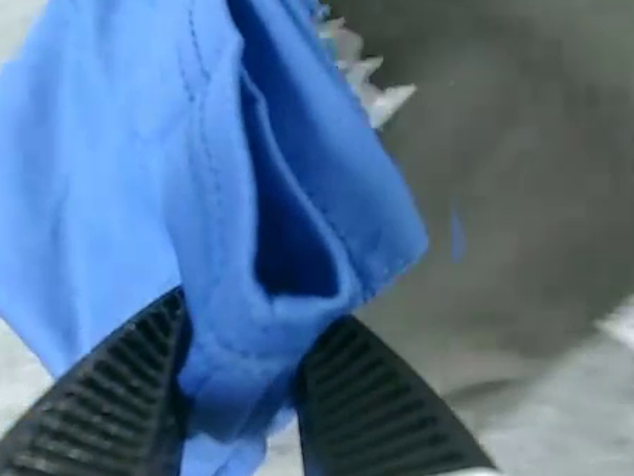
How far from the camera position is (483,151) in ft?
0.619

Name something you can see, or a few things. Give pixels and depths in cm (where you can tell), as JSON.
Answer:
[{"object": "blue shirt", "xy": [168, 162]}, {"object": "dark shirt", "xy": [533, 149], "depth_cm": 18.7}]

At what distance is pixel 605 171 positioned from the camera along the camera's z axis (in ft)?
0.609

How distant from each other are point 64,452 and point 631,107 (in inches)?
6.59

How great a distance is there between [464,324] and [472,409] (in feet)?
0.088

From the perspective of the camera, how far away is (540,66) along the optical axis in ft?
0.601

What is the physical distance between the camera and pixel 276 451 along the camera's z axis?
0.815 ft

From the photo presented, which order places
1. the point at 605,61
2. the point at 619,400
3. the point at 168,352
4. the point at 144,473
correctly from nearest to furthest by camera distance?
the point at 144,473, the point at 168,352, the point at 605,61, the point at 619,400

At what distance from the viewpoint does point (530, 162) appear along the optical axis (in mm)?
187

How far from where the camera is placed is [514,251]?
0.632 ft

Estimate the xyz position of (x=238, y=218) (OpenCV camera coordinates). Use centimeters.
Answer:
(-1.3, -0.3, 10.8)

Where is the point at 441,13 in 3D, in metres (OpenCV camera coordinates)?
(0.036, -0.065, 0.186)

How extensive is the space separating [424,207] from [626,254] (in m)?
0.058

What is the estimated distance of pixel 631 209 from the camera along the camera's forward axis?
188mm

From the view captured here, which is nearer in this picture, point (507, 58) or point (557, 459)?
point (507, 58)

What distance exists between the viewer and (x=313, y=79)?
0.116 meters

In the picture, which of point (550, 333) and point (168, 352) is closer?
point (168, 352)

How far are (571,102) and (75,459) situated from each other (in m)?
0.158
